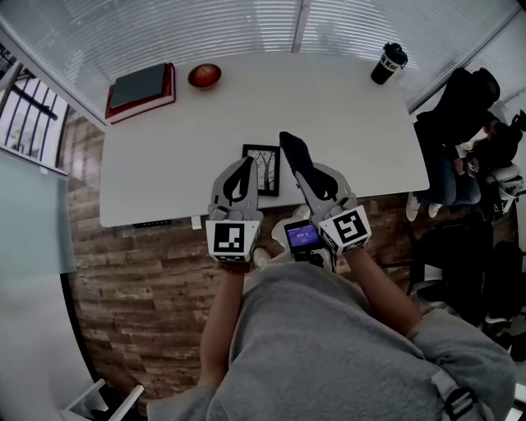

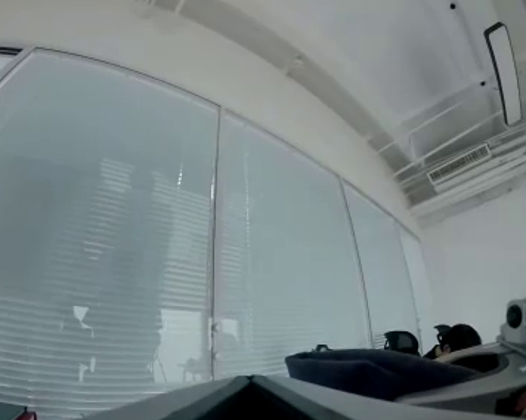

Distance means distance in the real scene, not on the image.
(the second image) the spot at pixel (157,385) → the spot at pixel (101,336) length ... 0.22 m
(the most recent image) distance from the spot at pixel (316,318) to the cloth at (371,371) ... 1.02 m
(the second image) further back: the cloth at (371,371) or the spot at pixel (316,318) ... the spot at pixel (316,318)
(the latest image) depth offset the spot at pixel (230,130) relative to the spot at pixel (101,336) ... 0.84 m
